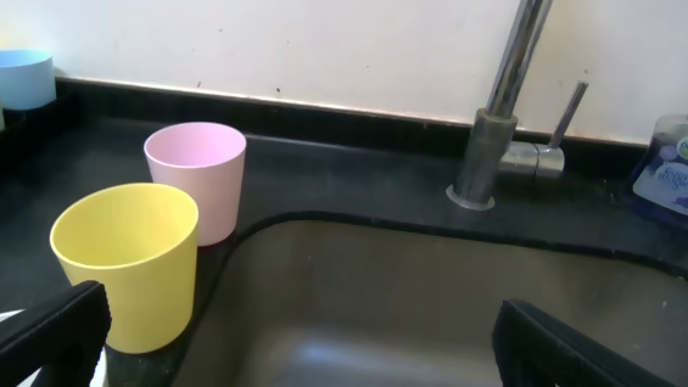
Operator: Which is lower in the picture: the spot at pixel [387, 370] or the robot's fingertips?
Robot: the spot at pixel [387, 370]
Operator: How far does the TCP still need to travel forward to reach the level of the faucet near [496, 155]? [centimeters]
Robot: 26.8 cm
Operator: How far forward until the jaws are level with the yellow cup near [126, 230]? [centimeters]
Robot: 13.6 cm
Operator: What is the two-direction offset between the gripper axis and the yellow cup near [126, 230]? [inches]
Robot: 4.6 in left, 3.1 in down
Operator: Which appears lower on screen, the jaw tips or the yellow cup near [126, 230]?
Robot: the jaw tips
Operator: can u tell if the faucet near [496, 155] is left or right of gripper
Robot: right
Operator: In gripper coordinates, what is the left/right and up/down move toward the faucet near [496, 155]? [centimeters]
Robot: 17.6 cm right, 8.6 cm down
